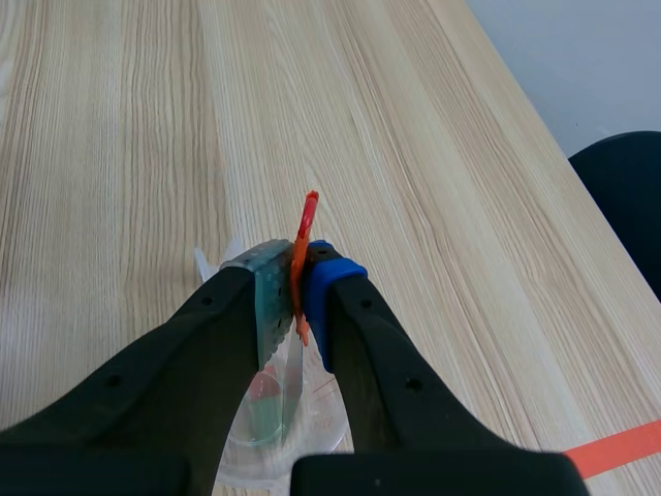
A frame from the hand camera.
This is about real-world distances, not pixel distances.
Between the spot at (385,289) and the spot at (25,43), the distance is 41.1 cm.
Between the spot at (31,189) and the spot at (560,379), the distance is 44.1 cm.
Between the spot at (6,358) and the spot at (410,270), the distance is 28.8 cm.
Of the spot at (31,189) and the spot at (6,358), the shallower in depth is the spot at (6,358).
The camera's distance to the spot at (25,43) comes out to 38.1 cm.
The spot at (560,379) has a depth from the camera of 32.0 cm.
